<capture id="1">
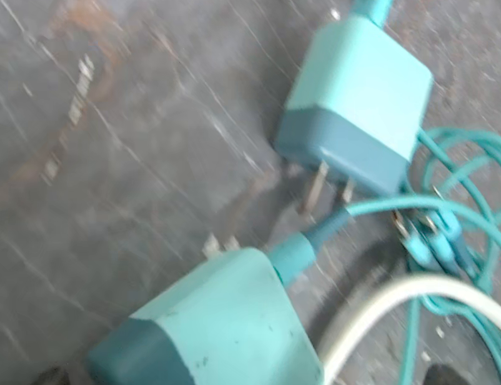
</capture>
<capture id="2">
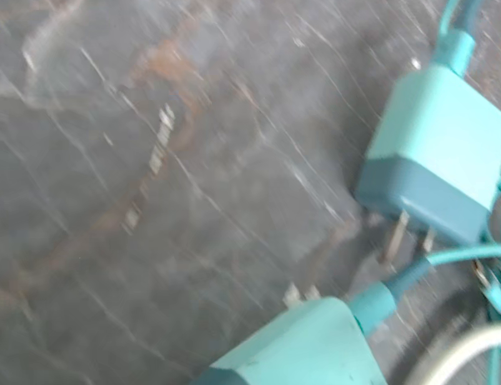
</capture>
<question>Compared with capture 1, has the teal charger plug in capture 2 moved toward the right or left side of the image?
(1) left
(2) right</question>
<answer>2</answer>
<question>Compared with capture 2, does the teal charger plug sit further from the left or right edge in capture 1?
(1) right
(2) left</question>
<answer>1</answer>
